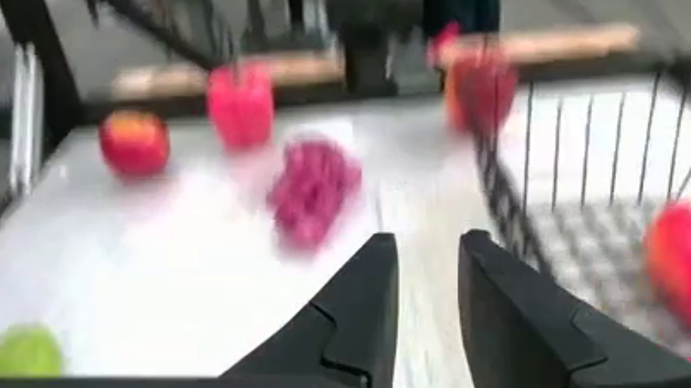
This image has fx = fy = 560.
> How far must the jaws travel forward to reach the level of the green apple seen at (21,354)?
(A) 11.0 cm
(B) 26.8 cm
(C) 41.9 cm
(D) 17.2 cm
D
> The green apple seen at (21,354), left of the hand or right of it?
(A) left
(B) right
A
